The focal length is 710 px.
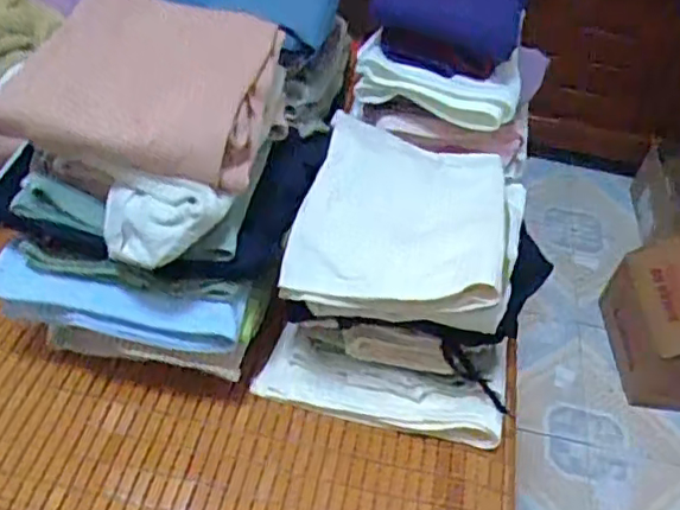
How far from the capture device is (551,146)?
1.907 m

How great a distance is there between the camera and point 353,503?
2.226 ft

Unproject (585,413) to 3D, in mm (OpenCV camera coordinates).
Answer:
(482, 311, 1390)

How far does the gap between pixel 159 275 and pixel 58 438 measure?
0.189 meters

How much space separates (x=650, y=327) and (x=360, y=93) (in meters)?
0.801

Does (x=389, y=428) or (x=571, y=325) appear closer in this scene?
(x=389, y=428)

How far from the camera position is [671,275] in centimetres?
141.5

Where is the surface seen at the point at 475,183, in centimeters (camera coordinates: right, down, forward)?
(14.7, -7.8, 76.9)

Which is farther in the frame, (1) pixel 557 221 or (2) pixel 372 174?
(1) pixel 557 221

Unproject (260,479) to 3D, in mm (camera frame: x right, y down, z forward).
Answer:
(-77, 216, 681)

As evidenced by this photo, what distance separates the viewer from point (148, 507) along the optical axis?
65.4 cm

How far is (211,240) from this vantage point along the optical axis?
64.1 centimetres

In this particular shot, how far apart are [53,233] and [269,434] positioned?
0.941 ft

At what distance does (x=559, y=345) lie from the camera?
1496mm

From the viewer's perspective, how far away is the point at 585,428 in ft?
4.486

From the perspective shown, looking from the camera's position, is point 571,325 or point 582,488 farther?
point 571,325

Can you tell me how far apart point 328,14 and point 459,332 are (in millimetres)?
605

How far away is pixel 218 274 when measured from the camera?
0.669m

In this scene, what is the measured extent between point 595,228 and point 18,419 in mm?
1469

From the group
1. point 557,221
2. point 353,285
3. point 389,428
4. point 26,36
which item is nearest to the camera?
point 353,285

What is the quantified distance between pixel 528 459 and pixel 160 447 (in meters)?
0.834

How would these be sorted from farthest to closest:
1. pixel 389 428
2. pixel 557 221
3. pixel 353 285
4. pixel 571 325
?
pixel 557 221 > pixel 571 325 > pixel 389 428 > pixel 353 285

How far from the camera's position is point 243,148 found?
0.637m
